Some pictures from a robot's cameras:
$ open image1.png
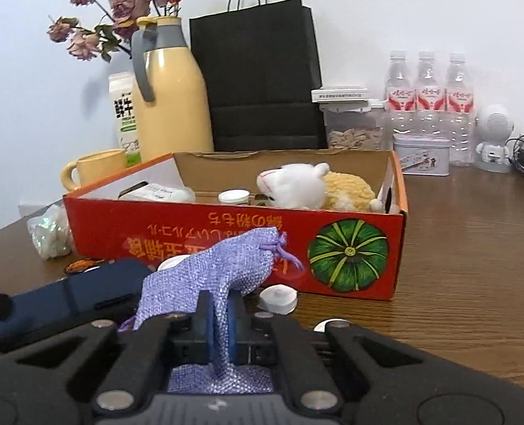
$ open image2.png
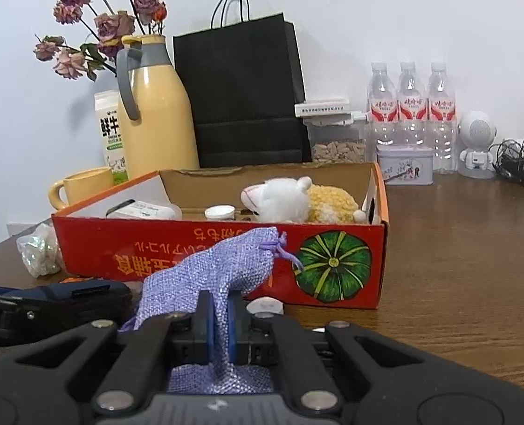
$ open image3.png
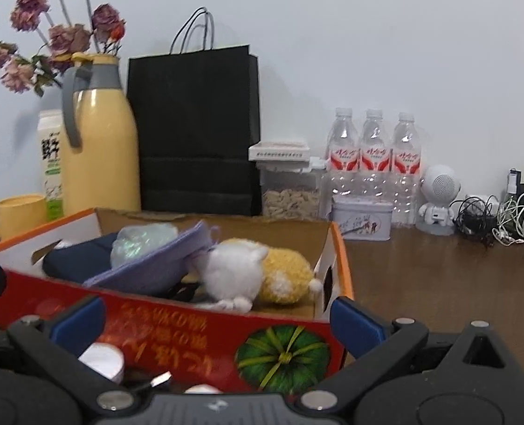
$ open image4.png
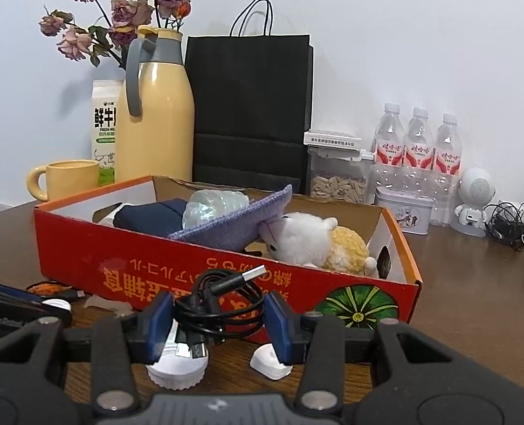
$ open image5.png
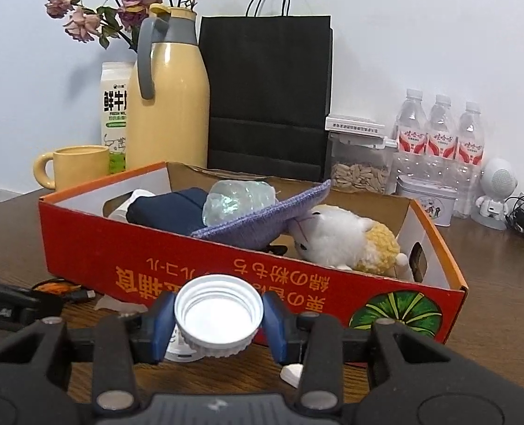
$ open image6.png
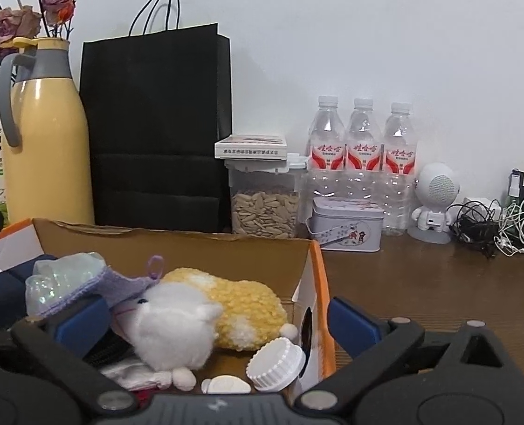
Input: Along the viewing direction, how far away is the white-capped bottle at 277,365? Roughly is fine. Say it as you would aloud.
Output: Eight inches.
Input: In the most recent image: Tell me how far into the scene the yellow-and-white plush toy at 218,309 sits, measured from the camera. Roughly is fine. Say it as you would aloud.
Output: Eight inches.
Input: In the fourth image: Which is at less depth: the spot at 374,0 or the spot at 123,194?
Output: The spot at 123,194.
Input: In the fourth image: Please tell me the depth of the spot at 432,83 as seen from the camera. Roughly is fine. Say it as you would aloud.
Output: Twenty-five inches.
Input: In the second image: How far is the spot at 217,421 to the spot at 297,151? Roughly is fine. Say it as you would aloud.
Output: Twenty-four inches.
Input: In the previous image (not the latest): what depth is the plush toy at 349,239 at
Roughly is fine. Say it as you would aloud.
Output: Ten inches.
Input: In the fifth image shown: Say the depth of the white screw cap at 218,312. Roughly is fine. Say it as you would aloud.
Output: Five inches.
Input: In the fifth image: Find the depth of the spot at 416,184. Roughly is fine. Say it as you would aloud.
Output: Twenty-one inches.
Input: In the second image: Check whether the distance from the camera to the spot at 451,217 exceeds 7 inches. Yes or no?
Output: Yes.
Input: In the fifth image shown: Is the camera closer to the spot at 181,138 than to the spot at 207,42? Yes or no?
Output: Yes.
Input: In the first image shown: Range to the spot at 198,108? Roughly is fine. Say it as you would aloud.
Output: Twenty-three inches.
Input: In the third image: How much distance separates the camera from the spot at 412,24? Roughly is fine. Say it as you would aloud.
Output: Twenty-four inches.
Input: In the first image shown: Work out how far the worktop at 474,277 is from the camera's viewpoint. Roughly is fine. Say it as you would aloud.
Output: Ten inches.
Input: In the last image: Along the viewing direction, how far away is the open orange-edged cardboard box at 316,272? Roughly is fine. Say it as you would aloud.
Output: Ten inches.
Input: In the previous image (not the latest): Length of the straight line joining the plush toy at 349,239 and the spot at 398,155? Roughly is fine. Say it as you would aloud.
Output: Seventeen inches.
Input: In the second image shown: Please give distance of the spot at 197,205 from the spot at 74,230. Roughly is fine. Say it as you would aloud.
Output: Nine inches.
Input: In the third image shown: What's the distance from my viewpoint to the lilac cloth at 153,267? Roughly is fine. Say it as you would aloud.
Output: Nine inches.
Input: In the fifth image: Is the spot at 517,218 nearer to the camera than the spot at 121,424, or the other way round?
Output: The spot at 121,424.
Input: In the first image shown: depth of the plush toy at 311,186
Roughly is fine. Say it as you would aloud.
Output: Twelve inches.
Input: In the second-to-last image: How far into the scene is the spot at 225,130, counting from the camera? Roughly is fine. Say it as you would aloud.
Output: Twenty-five inches.
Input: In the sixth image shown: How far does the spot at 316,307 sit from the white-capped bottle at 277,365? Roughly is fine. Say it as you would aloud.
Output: Two inches.
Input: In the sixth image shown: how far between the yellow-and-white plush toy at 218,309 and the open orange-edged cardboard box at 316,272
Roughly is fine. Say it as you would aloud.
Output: Four inches.
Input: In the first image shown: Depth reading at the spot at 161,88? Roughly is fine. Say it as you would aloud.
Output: Twenty-one inches.
